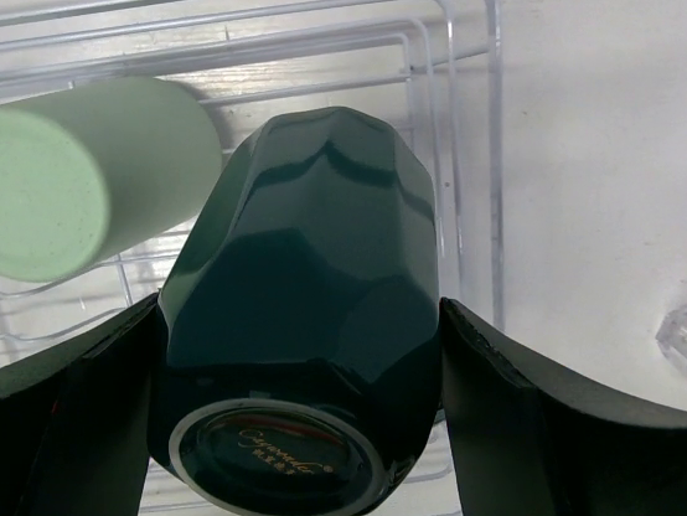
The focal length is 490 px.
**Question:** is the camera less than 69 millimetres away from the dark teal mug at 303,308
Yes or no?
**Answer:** No.

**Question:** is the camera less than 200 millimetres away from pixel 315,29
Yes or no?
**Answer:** No.

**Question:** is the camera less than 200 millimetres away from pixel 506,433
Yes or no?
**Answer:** Yes.

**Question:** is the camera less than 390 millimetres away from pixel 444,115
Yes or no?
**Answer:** Yes.

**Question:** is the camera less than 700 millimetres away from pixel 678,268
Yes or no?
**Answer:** Yes.

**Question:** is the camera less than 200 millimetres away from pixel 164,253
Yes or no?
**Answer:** No.

